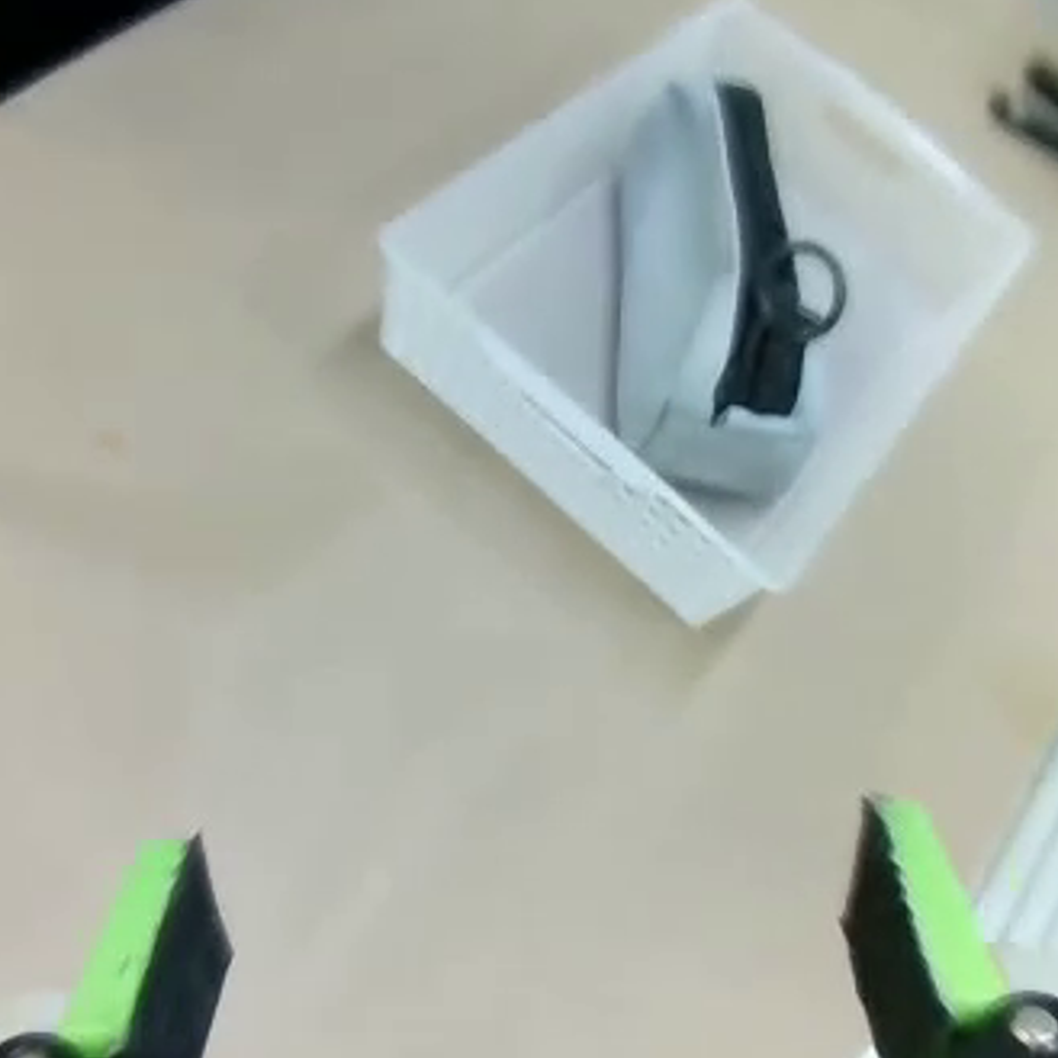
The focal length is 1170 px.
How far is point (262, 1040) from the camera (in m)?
0.386
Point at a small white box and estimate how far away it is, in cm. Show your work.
Location: (503, 278)
Edges: (530, 129), (888, 453)
Apparent span = √((888 − 530)² + (453 − 129)²) = 483 px
True span ≈ 21.6 cm
Distance from the camera = focal length × true span ÷ apparent span = 1170 × 21.6 ÷ 483 = 52.3 cm
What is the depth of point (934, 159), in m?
0.574
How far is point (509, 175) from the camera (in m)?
0.513
